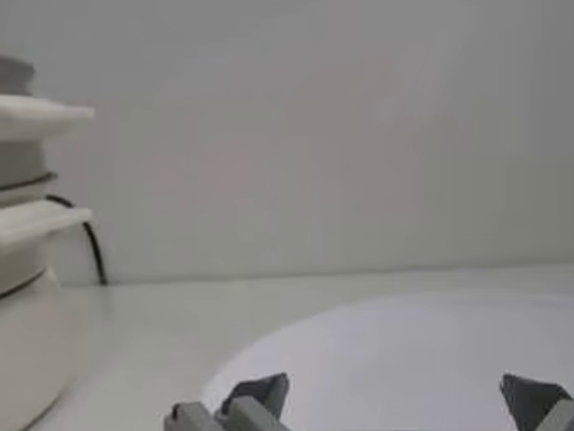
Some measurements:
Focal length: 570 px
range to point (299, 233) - 650 mm
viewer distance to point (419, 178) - 619 mm
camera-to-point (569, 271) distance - 588 mm
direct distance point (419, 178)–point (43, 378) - 413 mm
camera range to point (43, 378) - 374 mm
